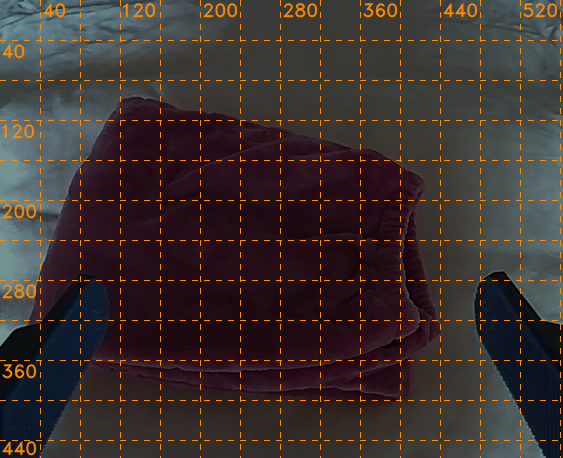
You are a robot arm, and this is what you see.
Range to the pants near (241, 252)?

341 millimetres

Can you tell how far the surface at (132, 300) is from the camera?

321 millimetres

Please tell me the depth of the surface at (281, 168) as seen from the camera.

368 millimetres

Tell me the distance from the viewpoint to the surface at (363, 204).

354 millimetres

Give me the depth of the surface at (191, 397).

355 millimetres

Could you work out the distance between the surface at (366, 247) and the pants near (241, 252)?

95 millimetres

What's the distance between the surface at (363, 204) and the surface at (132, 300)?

190 millimetres

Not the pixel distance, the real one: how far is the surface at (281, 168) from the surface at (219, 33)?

433 millimetres

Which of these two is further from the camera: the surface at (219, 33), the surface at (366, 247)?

The surface at (219, 33)

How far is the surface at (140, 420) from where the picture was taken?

342 millimetres

